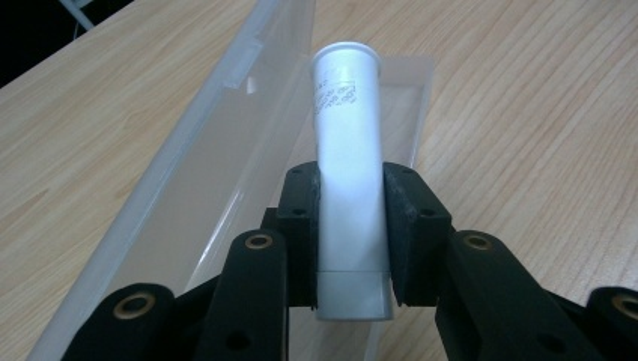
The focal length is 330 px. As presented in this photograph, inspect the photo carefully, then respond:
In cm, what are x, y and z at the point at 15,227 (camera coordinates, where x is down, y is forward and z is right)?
(3.0, 20.9, -19.6)

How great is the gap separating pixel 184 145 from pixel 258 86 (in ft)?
0.19

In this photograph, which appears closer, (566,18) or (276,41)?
(276,41)

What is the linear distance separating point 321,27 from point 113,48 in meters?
0.21

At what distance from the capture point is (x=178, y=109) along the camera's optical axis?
234 mm

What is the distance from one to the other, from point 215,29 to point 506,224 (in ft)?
0.88

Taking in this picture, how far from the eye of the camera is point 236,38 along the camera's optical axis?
9.6cm

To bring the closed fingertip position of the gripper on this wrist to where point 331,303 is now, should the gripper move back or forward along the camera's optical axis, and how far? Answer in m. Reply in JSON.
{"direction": "back", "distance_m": 0.029}

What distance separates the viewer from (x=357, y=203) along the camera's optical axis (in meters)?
0.09

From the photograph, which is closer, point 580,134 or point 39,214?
point 580,134

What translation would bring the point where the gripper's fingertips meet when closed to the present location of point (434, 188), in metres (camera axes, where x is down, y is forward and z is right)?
(-0.004, 0.037, 0.044)

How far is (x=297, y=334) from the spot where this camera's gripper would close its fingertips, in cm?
6.2

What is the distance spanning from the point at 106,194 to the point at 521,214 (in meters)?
0.23

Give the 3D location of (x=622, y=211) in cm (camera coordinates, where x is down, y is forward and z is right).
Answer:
(1.2, 12.6, 11.8)

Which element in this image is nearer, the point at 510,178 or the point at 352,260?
the point at 352,260

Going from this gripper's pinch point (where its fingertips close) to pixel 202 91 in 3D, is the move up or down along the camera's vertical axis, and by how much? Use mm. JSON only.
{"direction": "up", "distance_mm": 31}

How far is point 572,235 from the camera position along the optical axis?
0.412 feet

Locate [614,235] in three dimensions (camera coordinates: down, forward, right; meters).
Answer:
(0.021, 0.122, 0.111)

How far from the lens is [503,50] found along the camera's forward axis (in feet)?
0.61

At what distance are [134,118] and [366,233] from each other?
0.22 m

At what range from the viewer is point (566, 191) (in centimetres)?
13.5

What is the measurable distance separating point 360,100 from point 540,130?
4.01 inches

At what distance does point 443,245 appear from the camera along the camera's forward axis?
7.5 cm

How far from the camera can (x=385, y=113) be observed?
0.596 ft

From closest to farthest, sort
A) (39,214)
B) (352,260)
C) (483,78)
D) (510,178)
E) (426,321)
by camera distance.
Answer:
(352,260) → (426,321) → (510,178) → (483,78) → (39,214)

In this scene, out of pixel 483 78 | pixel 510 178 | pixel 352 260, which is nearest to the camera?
pixel 352 260

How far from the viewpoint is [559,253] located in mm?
124
